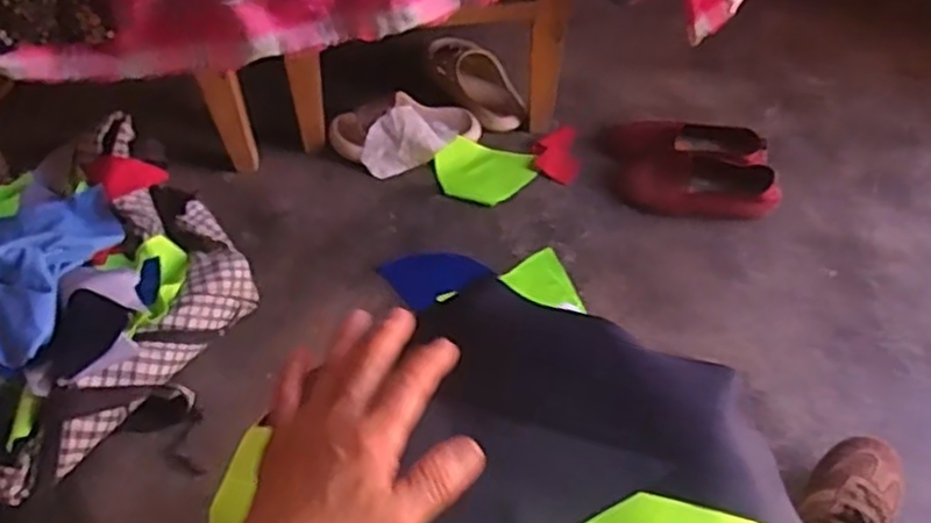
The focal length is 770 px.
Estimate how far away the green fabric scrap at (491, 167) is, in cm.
117.3
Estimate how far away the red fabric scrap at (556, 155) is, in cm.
120.1
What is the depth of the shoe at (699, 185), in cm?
113.8
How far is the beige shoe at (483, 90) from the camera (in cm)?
124.8
